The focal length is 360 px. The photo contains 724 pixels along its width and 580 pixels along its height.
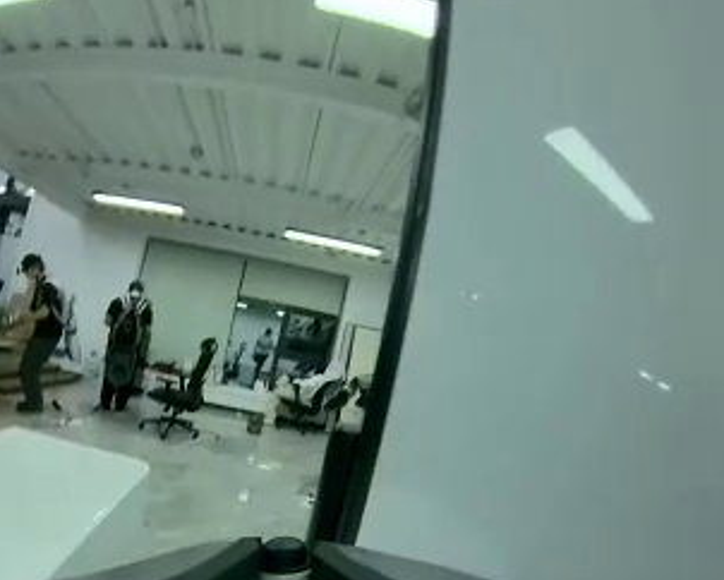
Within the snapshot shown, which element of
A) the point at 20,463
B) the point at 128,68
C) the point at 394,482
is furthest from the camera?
the point at 128,68

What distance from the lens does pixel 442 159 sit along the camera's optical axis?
0.189 meters

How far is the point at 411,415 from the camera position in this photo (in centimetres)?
16.0

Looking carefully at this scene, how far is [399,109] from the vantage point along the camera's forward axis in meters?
2.337

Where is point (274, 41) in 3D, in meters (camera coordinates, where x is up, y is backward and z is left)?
(1.517, -2.025, 0.468)

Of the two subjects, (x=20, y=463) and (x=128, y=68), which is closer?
(x=20, y=463)

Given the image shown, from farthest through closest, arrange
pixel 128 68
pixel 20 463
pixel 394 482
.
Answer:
1. pixel 128 68
2. pixel 20 463
3. pixel 394 482

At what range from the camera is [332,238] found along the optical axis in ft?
14.118

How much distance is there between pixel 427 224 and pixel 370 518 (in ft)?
0.494

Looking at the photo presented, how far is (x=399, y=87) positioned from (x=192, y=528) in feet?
10.207

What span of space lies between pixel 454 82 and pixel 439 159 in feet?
0.155

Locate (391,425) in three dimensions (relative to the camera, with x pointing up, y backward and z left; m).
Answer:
(-0.064, -0.166, -0.016)

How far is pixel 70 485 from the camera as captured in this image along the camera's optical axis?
0.901 metres

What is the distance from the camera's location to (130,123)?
2.872 m

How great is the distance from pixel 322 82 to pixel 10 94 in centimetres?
275.9

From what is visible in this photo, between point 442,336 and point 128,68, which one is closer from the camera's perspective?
point 442,336

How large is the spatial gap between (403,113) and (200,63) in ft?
4.350

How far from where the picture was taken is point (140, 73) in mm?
2006

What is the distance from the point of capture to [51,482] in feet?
2.838

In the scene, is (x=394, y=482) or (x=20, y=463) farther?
(x=20, y=463)

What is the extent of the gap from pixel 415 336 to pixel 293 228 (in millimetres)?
4203

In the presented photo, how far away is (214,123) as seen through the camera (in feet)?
9.514

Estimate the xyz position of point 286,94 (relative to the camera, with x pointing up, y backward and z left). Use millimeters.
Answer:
(1266, -2240, 443)
